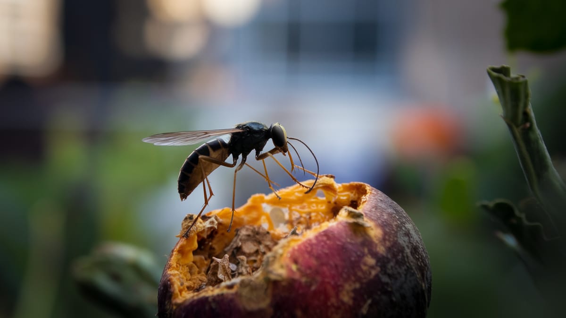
depth of the fly
(Unit: centimeters)
Answer:
11.1 cm
Distance of the spot at pixel (382,219) from the lens, in centimeters?
Answer:
8.3 cm
Which is more close to camera, the spot at pixel (529,230) or the spot at pixel (133,259)?
Answer:
The spot at pixel (529,230)
Please tell me the depth of the spot at pixel (245,247) as seen from the camera. (Unit: centimeters)
Answer:
9.2 cm
I need the actual distance from the fly at (223,150) to the spot at pixel (382,219), not the on-screen one. (Unit: centimeters)
Answer:
3.4 cm
